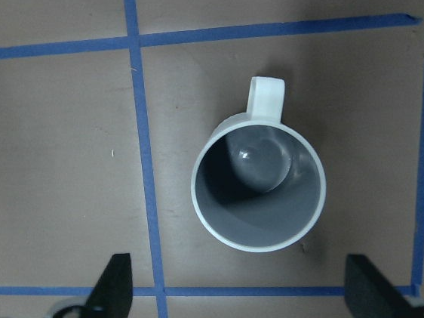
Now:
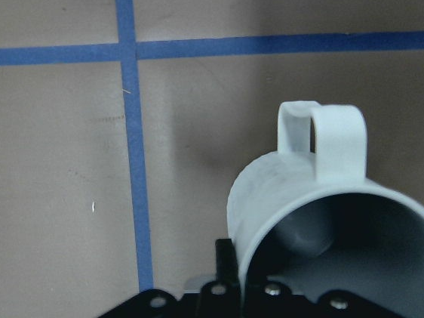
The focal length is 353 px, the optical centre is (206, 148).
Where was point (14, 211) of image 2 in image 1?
[58, 158]
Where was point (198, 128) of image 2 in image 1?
[183, 93]
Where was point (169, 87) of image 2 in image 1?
[162, 65]
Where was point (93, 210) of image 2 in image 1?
[113, 155]
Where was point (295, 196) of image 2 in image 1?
[233, 120]
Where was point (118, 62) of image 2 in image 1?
[127, 49]
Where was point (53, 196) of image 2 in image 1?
[85, 146]
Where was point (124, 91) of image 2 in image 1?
[132, 69]
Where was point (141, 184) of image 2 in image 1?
[145, 135]
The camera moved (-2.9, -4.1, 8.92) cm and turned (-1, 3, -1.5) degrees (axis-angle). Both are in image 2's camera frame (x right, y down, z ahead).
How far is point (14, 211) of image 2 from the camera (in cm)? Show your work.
Match in image 1: (58, 158)
Lens distortion: small
Without the rotation = (58, 158) rotated by (1, -3, 1.5) degrees = (36, 148)
Shift in y = 148 - 211 = -63 px
Pixels from centre = 148 - 148 = 0 px
Depth = (focal length · move down - pixels from centre · move ahead) / shift = (353 · (-4.1) - 0 · 8.92) / (-63) = (-1447.3 - 0) / (-63) = -1447.3 / (-63) = 23.0 cm
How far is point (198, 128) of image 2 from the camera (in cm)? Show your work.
Match in image 1: (183, 93)
Lens distortion: small
Without the rotation = (183, 93) rotated by (1, -3, 1.5) degrees = (166, 86)
Shift in y = 86 - 128 = -42 px
Pixels from centre = 86 - 148 = -62 px
Depth = (focal length · move down - pixels from centre · move ahead) / shift = (353 · (-4.1) - (-62) · 8.92) / (-42) = (-1447.3 - (-553.04)) / (-42) = -894.26 / (-42) = 21.3 cm
